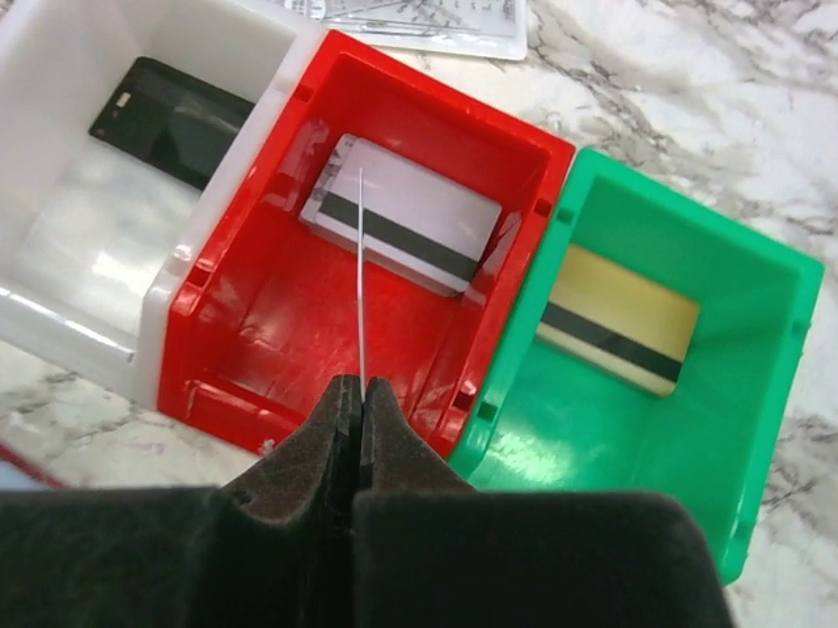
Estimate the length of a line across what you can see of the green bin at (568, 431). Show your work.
True size ≈ 11.9 cm
Edges: (513, 309), (779, 420)
Size in the image = sqrt((779 - 513)^2 + (420 - 309)^2) = 288 px
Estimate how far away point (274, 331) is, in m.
0.291
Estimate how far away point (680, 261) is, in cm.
27.4
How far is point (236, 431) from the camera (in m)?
0.248
